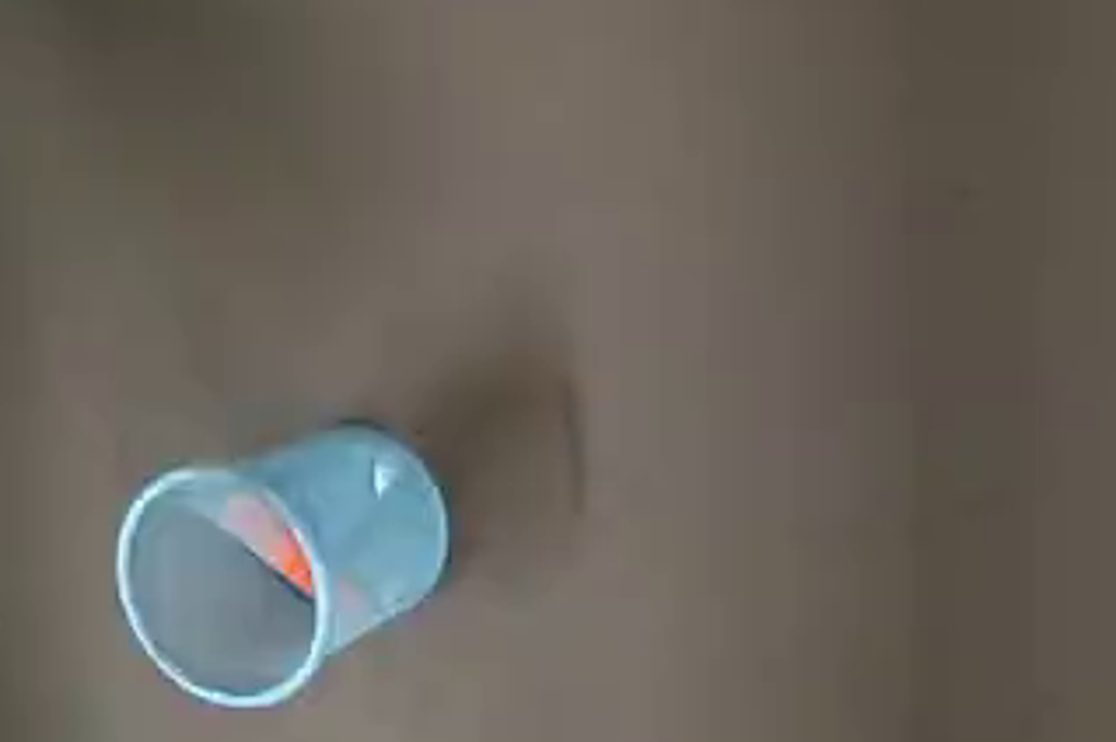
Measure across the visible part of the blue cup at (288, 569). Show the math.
Actual span ≈ 12.7 cm
Edge pixels: (128, 612), (449, 528)
Apparent span = √((449 - 128)² + (612 - 528)²) = 332 px
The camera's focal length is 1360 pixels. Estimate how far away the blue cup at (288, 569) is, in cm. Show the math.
Distance from the camera = focal length · actual span / apparent span = 1360 · 12.7 / 332 = 52.0 cm
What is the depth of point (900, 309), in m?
0.48
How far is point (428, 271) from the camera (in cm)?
53.5
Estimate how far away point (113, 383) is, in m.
0.60
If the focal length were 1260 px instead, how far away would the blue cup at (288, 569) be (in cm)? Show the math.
Distance from the camera = focal length · actual span / apparent span = 1260 · 12.7 / 332 = 48.2 cm
